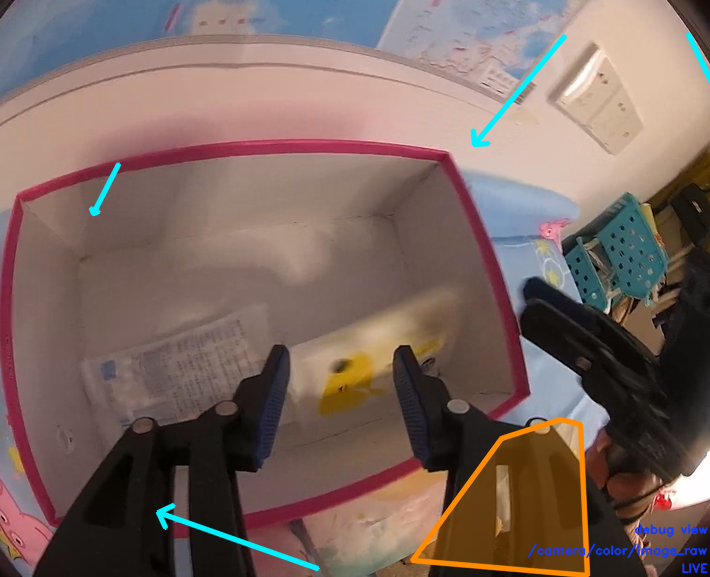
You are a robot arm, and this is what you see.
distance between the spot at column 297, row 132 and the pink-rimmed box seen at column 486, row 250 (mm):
141
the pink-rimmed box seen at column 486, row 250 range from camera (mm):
167
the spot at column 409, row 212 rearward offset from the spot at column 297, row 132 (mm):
58
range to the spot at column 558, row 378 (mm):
284
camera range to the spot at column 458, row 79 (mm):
157
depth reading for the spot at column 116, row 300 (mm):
152
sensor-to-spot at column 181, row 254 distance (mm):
178
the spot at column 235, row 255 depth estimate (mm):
193
